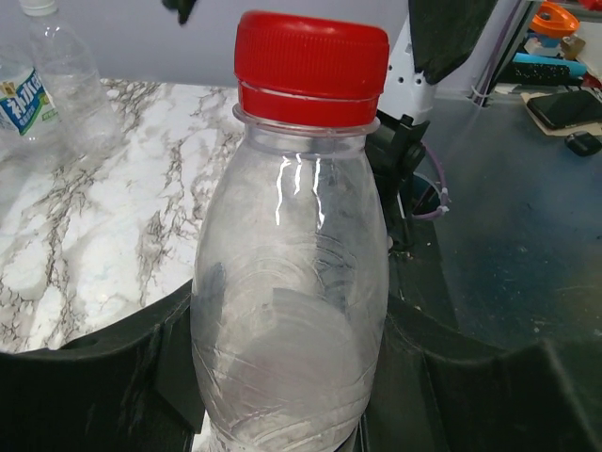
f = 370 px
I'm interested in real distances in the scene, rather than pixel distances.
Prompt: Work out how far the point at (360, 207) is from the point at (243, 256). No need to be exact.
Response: 3 centimeters.

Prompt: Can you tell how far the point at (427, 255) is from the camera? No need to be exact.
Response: 48 centimeters.

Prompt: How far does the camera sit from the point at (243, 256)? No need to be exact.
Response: 8 centimeters.

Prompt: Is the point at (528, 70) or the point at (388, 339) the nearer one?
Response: The point at (388, 339).

